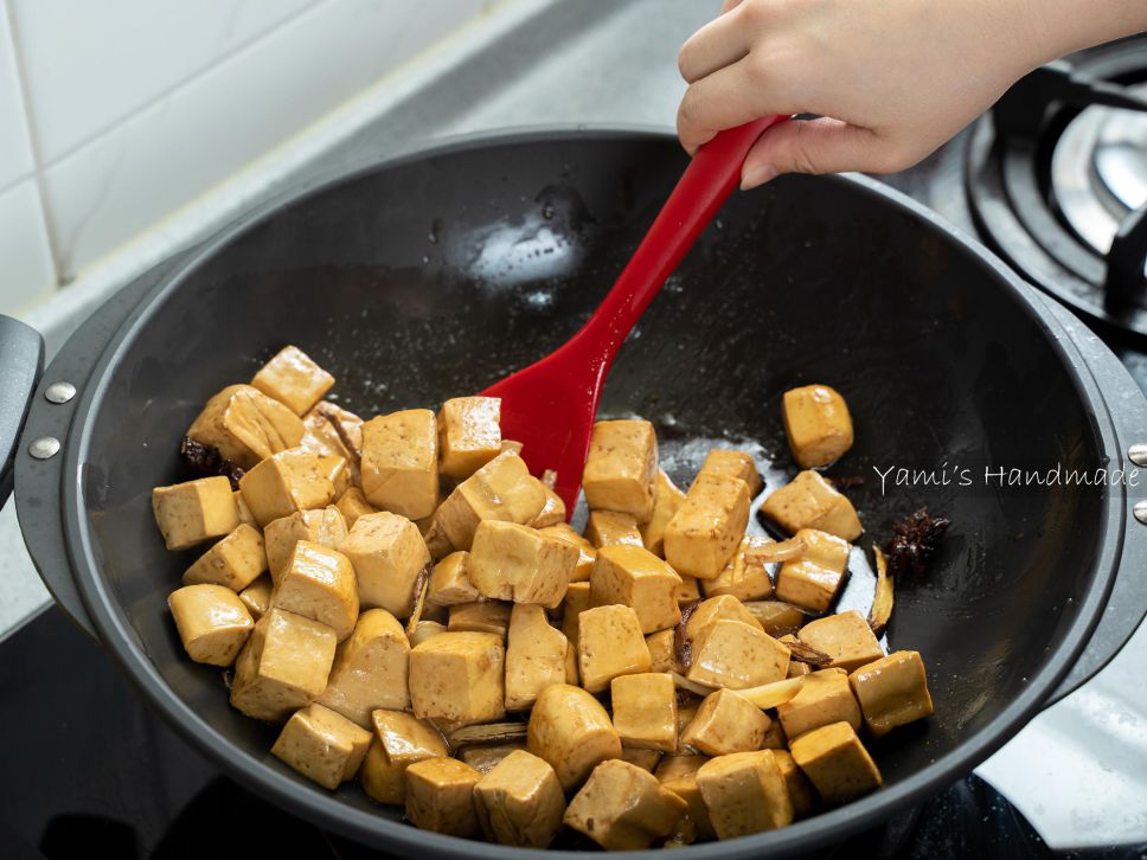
What's the z-distance of the wok interior located at (x=689, y=370) from the camera? In m, please. Number only. Answer: 0.656
What's the z-distance of the diced tofu piece located at (x=370, y=669) from the camera? In m, please. Number only. Answer: 0.542
What's the z-distance of the red silicone spatula located at (x=593, y=351) from the camera? In m, please. Number only. Answer: 0.608
What's the z-distance of the spot at pixel (x=442, y=242) from the camera? In m, please. Number only. Answer: 0.639
What's the z-distance of the spot at pixel (x=153, y=232) from the camera? In m, please. Number only. Answer: 0.668
What's the z-distance of the spot at pixel (x=1117, y=274) from the camera? In m, please. Number only. Answer: 0.626
Distance from the diced tofu piece located at (x=370, y=669) to the wok interior located at (x=689, y=370)? In m, please. Number only. Answer: 0.177
If I'm looking through this camera, how far away is the spot at pixel (x=979, y=220)? In m, please. Number only. Answer: 0.667
